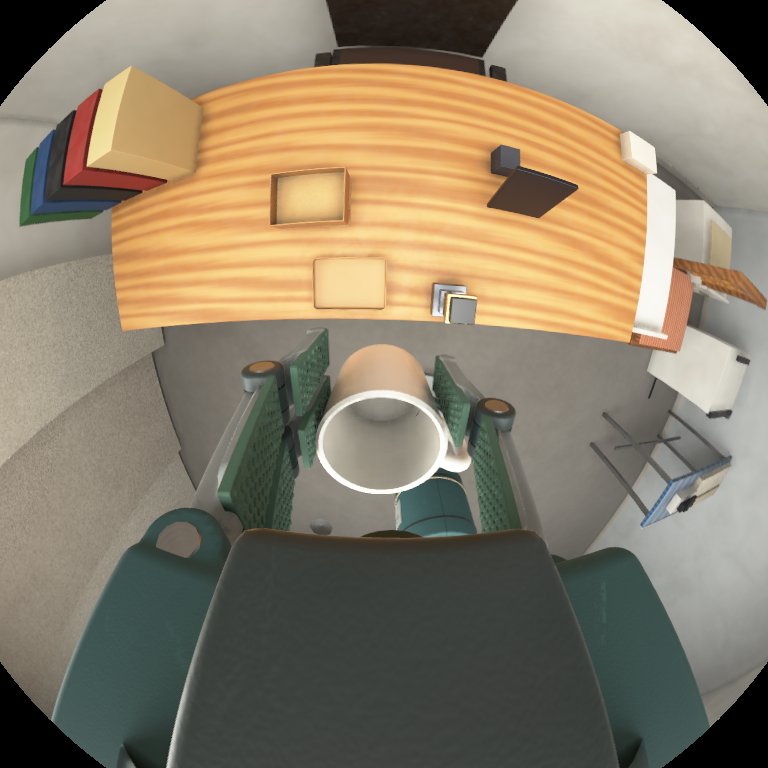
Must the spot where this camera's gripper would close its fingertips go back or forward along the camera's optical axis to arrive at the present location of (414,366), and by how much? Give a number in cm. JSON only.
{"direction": "forward", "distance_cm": 2.1}

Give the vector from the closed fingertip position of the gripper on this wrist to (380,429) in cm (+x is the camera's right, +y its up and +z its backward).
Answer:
(-0.2, -3.7, -5.8)

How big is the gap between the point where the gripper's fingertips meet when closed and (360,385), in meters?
0.026

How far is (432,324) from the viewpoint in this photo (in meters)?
1.472

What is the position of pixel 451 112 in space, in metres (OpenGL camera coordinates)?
(0.165, 0.666, -0.461)

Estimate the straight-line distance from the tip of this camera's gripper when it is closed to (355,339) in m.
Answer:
1.360

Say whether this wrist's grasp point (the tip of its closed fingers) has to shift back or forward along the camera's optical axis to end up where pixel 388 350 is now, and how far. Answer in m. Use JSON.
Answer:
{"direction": "forward", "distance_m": 0.028}

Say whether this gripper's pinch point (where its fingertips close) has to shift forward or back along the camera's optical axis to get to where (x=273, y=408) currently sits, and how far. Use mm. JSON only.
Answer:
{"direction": "back", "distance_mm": 71}

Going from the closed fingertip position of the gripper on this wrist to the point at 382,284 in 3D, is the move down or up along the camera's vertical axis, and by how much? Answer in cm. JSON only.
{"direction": "up", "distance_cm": 24.1}

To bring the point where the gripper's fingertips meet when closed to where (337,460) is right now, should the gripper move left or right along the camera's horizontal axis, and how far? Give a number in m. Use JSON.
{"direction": "left", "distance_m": 0.029}

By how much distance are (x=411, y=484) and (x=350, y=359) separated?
9.9 centimetres

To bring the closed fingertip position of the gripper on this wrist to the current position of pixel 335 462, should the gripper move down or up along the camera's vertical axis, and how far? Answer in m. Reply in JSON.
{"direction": "down", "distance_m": 0.049}

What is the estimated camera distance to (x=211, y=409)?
1.699 metres

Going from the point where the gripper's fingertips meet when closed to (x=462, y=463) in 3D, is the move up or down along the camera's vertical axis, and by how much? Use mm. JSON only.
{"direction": "down", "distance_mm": 53}

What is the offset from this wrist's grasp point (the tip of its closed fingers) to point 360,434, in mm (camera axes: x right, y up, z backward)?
(-17, -39, -44)

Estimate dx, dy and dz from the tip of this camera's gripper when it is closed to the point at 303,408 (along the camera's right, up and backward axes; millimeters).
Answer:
(-37, -11, 43)

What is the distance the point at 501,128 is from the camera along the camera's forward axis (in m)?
0.472

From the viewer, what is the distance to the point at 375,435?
0.226 m

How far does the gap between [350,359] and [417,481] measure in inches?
3.91

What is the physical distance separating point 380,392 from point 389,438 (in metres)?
0.088
